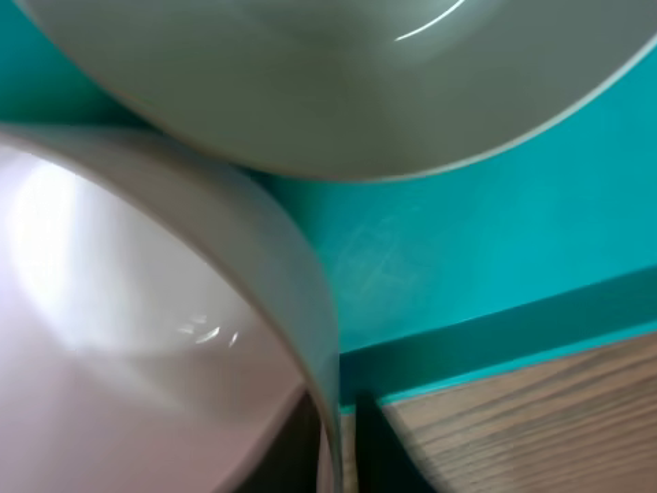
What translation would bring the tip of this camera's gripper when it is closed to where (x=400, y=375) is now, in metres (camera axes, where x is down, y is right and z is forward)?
(0.012, 0.024, 0.062)

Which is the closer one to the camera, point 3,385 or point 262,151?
point 262,151

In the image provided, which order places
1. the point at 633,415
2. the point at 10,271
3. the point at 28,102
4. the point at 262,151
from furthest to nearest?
1. the point at 633,415
2. the point at 10,271
3. the point at 28,102
4. the point at 262,151

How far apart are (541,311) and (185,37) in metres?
0.14

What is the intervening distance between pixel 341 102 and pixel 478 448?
176 millimetres

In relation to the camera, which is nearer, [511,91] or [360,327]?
[511,91]

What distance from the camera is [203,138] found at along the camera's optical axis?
7.5 centimetres

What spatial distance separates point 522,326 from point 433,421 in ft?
0.21

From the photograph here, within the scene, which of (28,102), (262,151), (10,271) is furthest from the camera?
(10,271)

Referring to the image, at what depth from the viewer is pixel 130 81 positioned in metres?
0.07

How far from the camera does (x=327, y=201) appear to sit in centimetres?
13.6

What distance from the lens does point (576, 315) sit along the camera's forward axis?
15.0 centimetres

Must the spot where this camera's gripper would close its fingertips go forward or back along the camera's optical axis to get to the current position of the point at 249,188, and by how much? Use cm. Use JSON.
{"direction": "forward", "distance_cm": 2.6}

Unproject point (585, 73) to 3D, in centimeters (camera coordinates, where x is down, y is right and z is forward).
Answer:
(-3.0, 4.5, 7.6)

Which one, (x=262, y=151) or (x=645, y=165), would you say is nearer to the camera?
(x=262, y=151)

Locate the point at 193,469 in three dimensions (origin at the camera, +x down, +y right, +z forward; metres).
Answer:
(0.072, -0.044, 0.144)

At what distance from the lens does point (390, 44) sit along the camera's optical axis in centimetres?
10.8

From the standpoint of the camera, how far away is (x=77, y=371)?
0.488ft

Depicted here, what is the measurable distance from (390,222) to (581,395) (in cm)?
12.4

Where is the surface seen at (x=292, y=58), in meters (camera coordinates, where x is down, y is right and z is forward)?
(-0.044, -0.008, 0.104)

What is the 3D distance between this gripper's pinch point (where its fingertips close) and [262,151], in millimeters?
55

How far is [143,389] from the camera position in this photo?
0.15 meters

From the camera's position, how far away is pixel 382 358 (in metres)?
0.16

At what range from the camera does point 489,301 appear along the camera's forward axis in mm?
156

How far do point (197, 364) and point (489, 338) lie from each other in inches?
4.04

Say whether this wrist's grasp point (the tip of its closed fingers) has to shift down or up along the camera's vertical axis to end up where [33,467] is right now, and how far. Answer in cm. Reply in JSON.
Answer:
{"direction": "down", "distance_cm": 3.2}
